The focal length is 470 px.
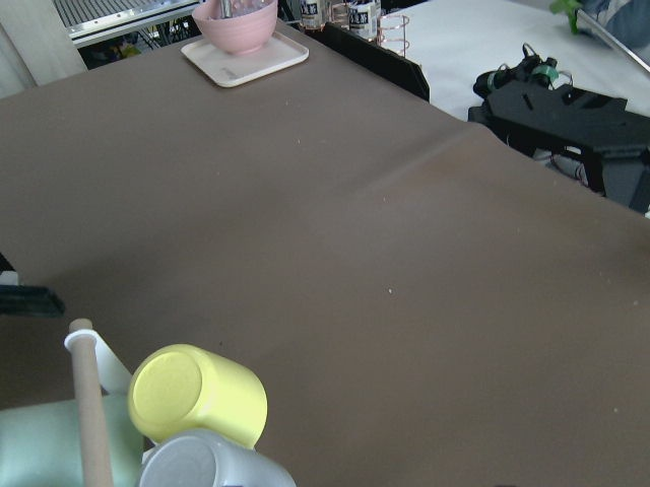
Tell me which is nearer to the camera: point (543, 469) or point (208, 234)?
point (543, 469)

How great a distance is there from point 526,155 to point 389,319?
0.384 metres

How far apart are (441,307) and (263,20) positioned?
0.826 metres

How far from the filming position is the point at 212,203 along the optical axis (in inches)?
26.92

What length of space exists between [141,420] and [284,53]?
95.0 centimetres

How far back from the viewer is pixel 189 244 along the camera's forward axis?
624mm

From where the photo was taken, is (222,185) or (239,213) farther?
(222,185)

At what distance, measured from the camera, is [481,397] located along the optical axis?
0.414 m

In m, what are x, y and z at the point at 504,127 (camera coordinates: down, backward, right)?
(-0.173, -0.709, 0.269)

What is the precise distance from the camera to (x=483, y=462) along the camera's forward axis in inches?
14.76

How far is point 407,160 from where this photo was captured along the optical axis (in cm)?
69.2

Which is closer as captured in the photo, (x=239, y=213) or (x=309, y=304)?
(x=309, y=304)

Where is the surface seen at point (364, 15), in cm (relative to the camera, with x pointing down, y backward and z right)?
(-49.3, -102.0, 8.2)

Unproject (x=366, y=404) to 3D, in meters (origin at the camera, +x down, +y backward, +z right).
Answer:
(0.147, -0.425, 0.036)

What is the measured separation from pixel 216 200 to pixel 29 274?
264 millimetres

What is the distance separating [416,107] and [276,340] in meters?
0.505

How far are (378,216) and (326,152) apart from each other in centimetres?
18.1

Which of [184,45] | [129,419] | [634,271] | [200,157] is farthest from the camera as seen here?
[184,45]

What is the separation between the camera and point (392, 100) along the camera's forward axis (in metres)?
0.834

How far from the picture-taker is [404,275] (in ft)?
1.742

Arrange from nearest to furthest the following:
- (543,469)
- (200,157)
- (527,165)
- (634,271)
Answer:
(543,469), (634,271), (527,165), (200,157)

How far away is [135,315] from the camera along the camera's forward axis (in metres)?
0.544

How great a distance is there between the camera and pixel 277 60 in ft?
3.395
